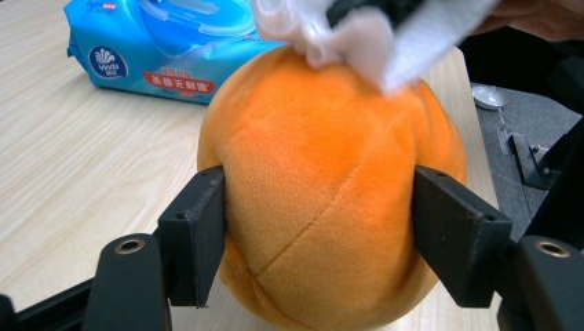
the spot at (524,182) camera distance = 112 cm.
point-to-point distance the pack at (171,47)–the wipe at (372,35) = 19 cm.
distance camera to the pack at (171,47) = 23 cm.
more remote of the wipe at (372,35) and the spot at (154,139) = The spot at (154,139).
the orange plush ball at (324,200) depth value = 8 cm.
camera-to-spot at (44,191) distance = 19 cm.
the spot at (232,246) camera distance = 9 cm.
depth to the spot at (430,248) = 8 cm.
